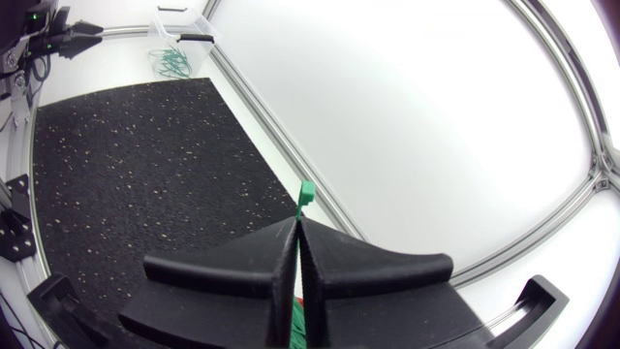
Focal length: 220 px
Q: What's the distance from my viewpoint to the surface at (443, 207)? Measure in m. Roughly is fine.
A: It's roughly 0.46 m from the lens.
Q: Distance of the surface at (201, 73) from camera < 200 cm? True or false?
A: true
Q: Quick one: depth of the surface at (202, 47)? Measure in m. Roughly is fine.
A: Somewhere near 0.54 m.
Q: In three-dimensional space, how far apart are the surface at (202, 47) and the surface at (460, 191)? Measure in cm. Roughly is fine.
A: I'd say 80 cm.
